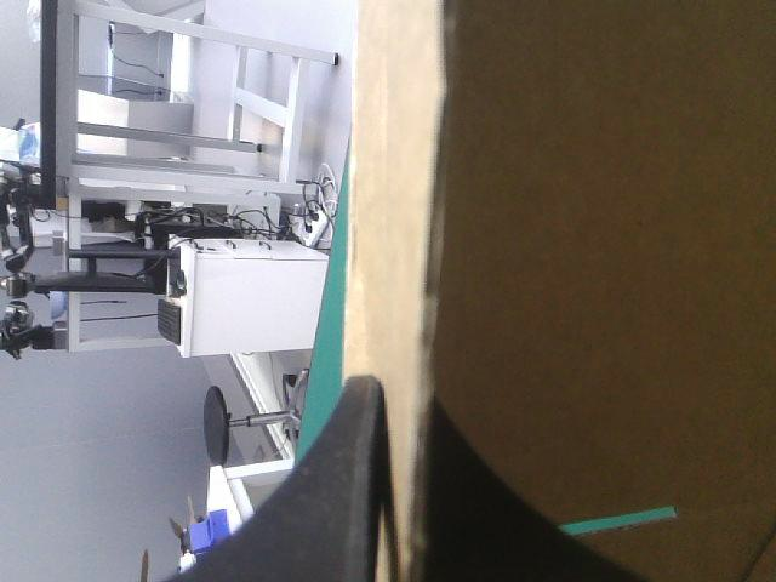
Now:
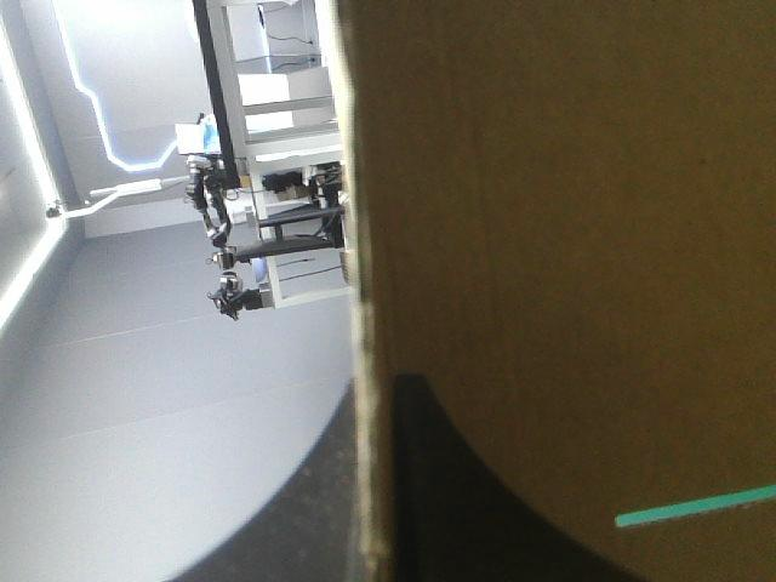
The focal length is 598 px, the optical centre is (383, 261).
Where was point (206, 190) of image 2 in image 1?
[11, 205]
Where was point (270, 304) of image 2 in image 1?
[64, 346]
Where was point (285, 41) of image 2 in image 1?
[133, 67]
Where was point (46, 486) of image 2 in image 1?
out of view
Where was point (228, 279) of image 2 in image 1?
[16, 310]
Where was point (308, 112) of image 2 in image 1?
[146, 144]
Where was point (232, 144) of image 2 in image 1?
[55, 160]
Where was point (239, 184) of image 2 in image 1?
[53, 205]
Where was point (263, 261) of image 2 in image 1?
[65, 296]
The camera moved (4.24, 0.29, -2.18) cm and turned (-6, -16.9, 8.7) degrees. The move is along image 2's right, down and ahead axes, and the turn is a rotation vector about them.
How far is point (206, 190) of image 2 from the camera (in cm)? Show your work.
Match in image 1: (11, 205)
Lens distortion: small
With the camera's turn undone = (11, 205) rotated by (6, 16.9, -8.7) degrees = (212, 190)
Parallax in x = 212 - 206 = 6 px, too small to triangulate
Depth ≈ 260.9 cm
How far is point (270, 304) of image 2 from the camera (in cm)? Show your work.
Match in image 1: (64, 346)
Lens distortion: small
With the camera's turn undone = (64, 346) rotated by (6, 16.9, -8.7) degrees = (276, 307)
Parallax in x = 276 - 270 = 6 px, too small to triangulate
Depth ≈ 282.0 cm
